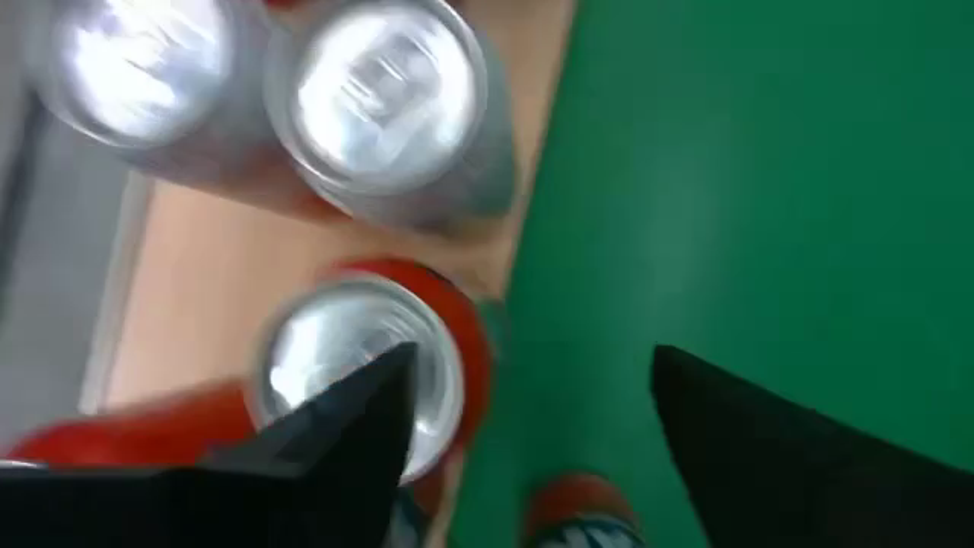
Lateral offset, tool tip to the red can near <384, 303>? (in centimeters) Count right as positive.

-3.6

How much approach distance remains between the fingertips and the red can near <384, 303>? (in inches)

0.6

